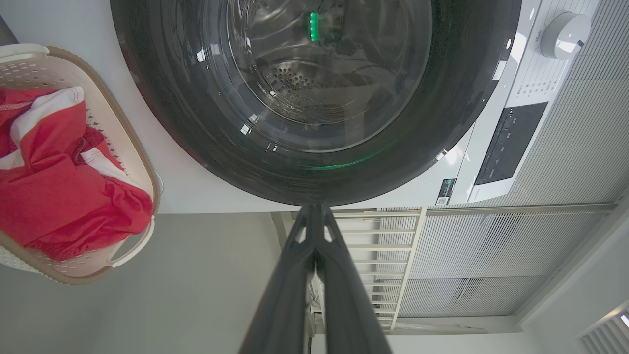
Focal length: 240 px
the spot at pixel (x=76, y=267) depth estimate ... 34.4 cm.
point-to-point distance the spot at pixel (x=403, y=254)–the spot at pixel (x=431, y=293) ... 82.9 cm.
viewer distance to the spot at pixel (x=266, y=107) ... 41.8 cm.
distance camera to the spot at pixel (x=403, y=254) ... 205.5 cm.
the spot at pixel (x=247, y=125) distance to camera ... 40.8 cm.
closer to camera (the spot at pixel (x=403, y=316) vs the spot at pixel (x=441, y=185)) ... The spot at pixel (x=441, y=185).
